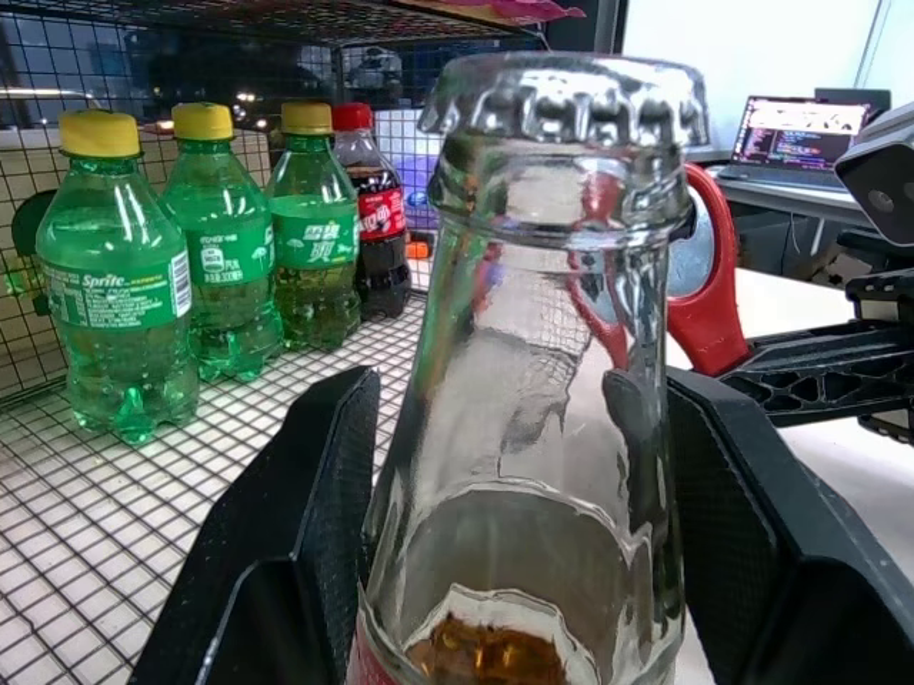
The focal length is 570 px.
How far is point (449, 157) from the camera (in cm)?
7.5
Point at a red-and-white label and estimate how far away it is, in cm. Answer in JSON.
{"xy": [382, 217], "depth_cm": 41.3}
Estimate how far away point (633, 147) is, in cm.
6.7
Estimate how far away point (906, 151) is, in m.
0.16
